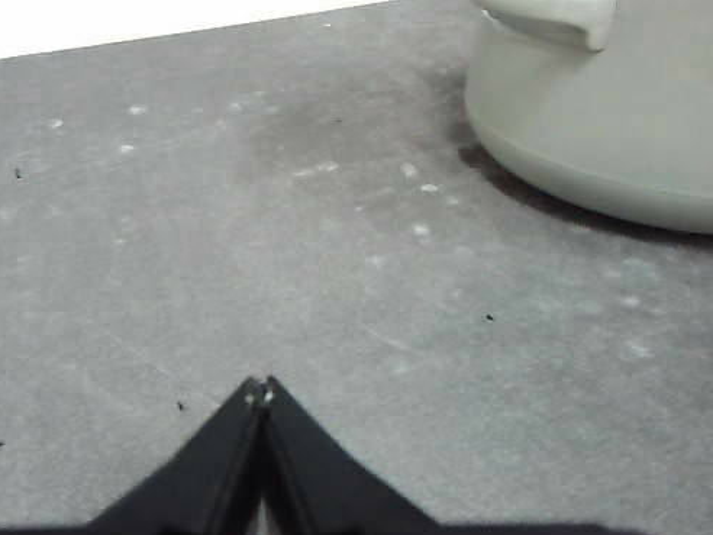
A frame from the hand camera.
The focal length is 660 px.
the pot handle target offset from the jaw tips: 12.4 cm right / 7.6 cm up / 19.8 cm forward.
